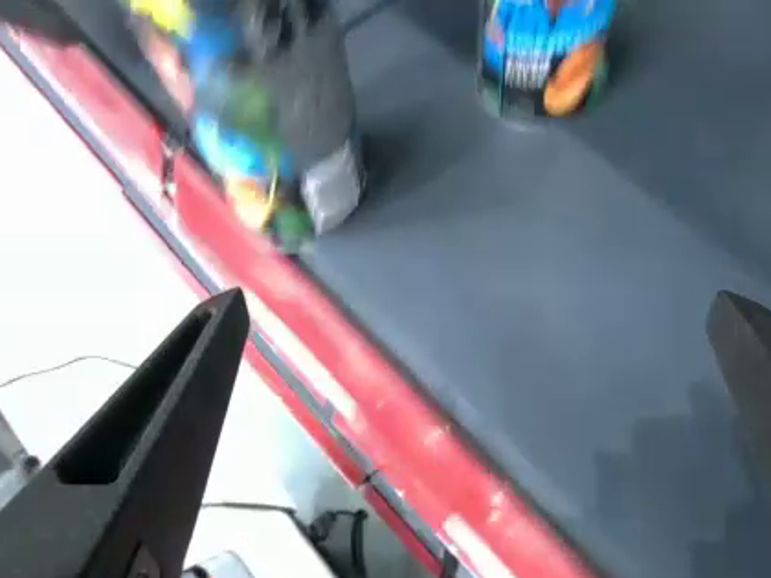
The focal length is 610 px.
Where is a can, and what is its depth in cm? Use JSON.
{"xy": [544, 35], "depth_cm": 25.3}
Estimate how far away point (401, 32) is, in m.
0.335
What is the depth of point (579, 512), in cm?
22.2
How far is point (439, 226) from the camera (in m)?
0.279
